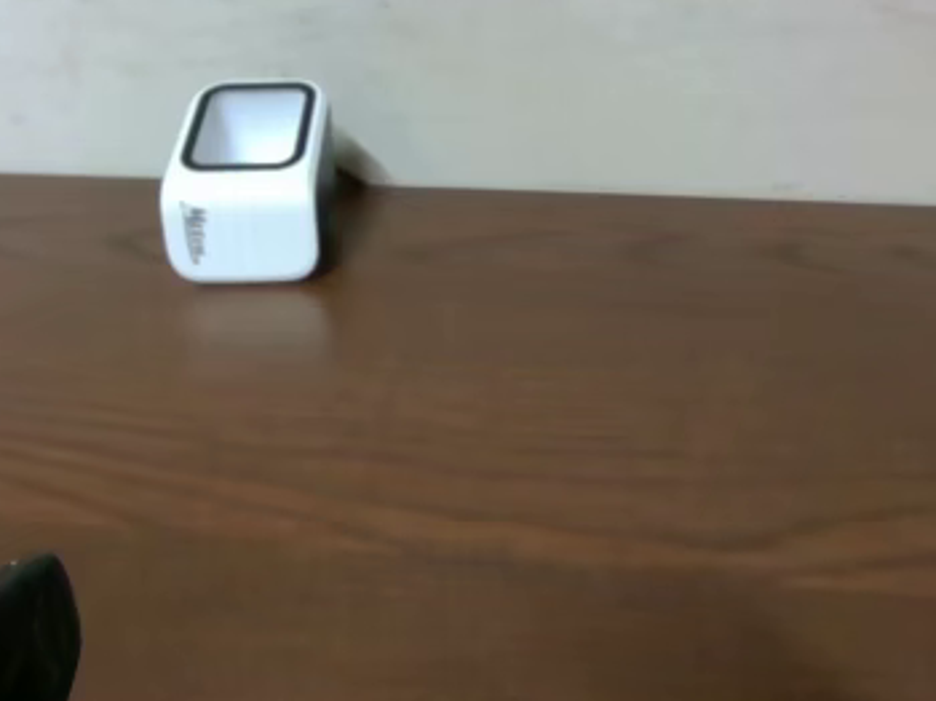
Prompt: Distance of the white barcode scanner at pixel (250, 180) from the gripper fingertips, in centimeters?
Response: 42.2 cm from the fingertips.

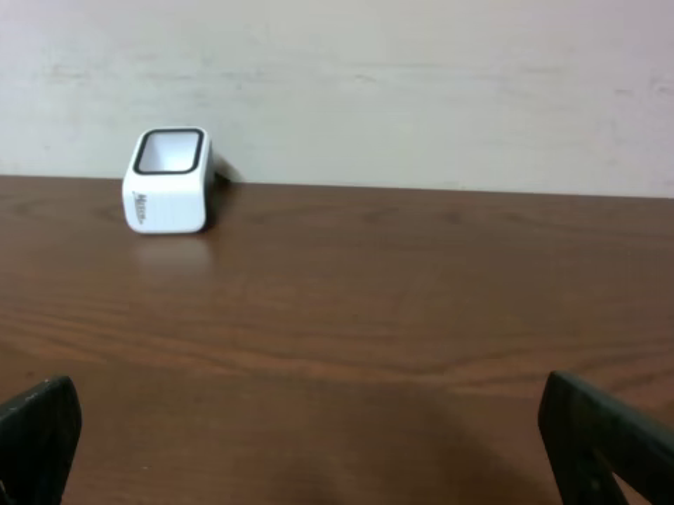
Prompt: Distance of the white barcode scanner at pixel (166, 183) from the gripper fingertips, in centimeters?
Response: 42.1 cm from the fingertips.

